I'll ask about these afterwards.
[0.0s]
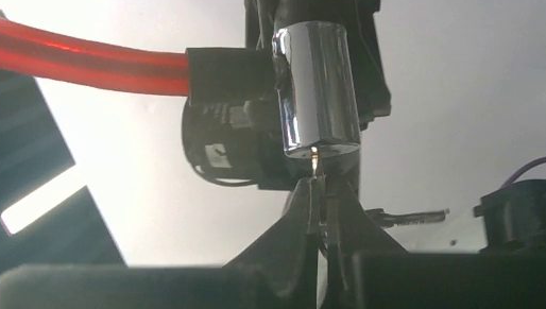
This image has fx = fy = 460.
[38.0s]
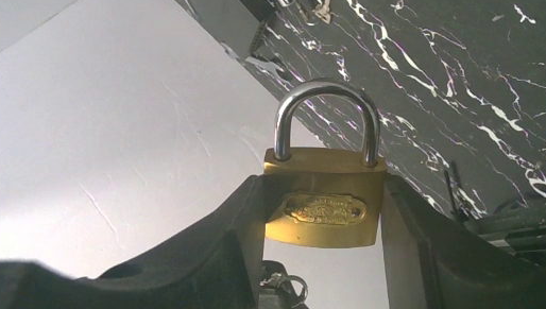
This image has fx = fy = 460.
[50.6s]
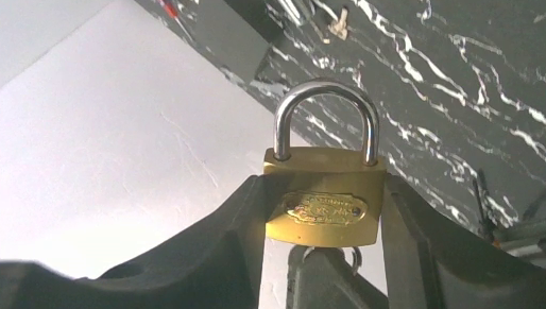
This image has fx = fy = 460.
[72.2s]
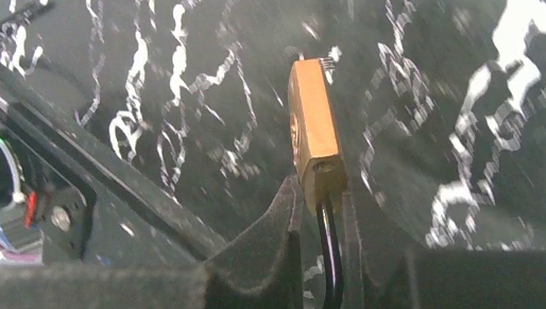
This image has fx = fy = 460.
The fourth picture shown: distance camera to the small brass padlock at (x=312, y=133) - 12 centimetres
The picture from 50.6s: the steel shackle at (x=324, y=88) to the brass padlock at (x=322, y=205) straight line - 4 centimetres
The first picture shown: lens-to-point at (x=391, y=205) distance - 81 centimetres
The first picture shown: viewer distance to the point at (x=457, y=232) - 78 centimetres
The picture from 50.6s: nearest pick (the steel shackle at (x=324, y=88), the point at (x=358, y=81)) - The steel shackle at (x=324, y=88)
